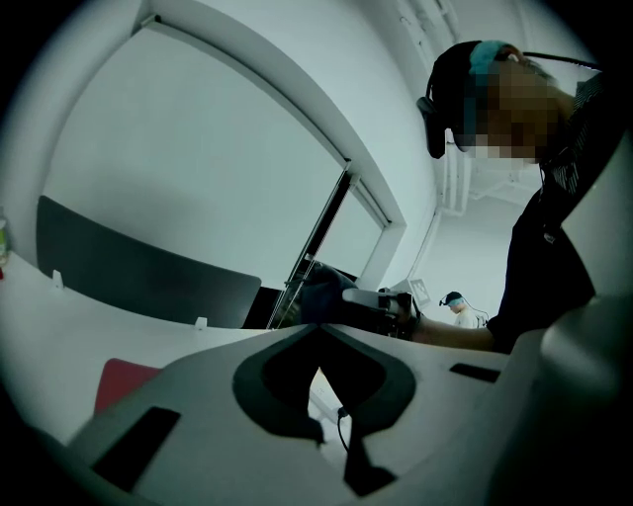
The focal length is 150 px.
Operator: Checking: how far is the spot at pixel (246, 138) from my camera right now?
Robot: 17.0 inches
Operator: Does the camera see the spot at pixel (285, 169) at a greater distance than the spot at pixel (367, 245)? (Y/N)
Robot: N
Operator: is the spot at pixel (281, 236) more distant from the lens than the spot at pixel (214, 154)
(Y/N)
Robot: Y
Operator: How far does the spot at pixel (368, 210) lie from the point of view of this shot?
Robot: 45.9 inches
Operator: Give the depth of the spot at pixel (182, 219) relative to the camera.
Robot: 15.6 inches
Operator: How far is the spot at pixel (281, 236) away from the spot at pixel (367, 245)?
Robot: 35.9 inches
